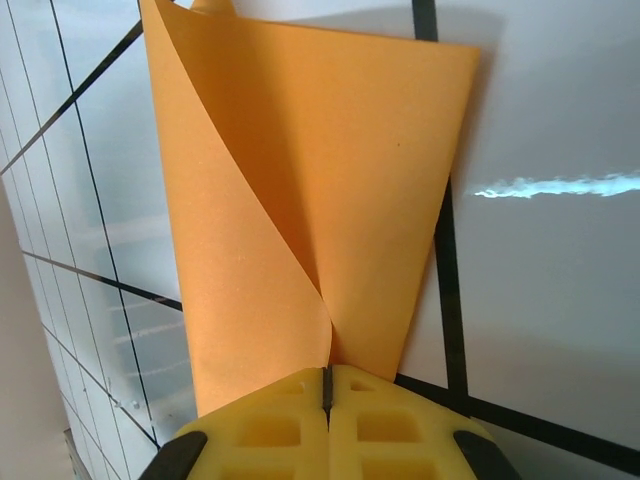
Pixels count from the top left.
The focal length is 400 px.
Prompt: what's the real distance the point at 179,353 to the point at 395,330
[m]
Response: 0.123 m

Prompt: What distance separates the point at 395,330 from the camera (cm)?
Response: 8.0 cm

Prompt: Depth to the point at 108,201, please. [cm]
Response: 19.7 cm

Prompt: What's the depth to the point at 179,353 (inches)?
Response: 6.8 in

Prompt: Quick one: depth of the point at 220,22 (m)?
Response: 0.089 m

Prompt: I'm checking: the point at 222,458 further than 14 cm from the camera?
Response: No

